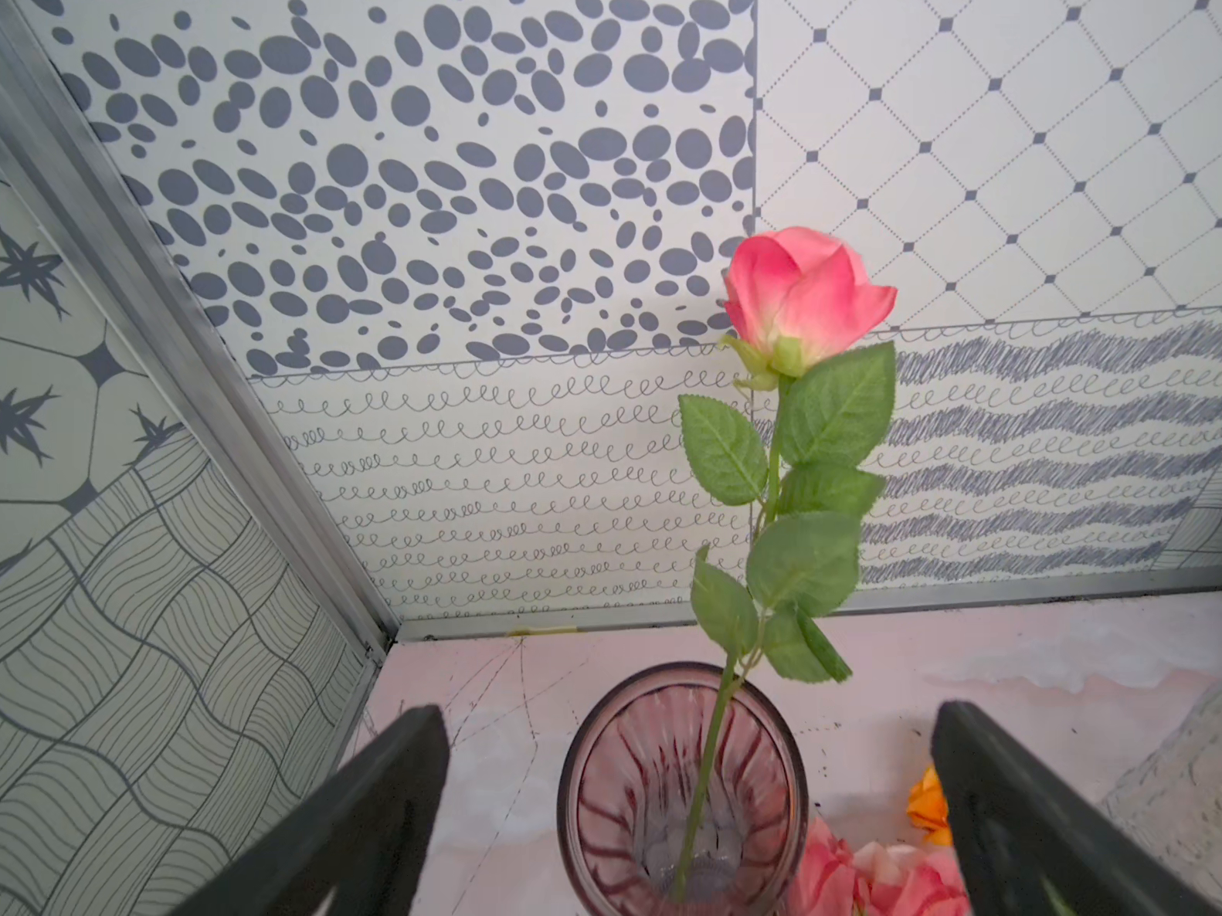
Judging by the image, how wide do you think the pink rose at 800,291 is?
Looks like 5.6cm.
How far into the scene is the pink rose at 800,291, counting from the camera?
Somewhere near 20.1cm.
